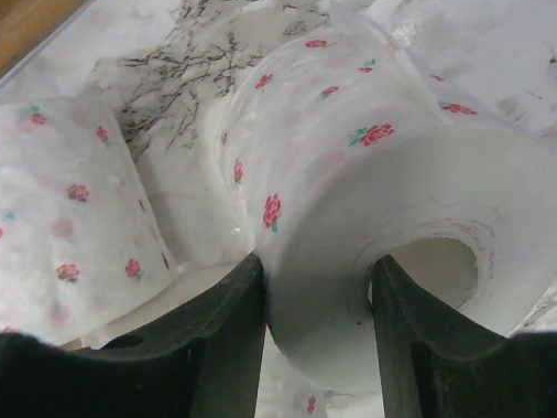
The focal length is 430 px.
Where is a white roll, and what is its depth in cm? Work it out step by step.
Position in the image: (76, 254)
Edges: (80, 98), (80, 335)
Apparent size = 335 - 98 = 237 px
Real size ≈ 12.1 cm
Distance from the camera = focal length · real size / apparent size = 430 · 12.1 / 237 = 22.0 cm
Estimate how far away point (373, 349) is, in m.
0.146
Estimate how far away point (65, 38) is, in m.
0.274
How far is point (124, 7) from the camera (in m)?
0.265
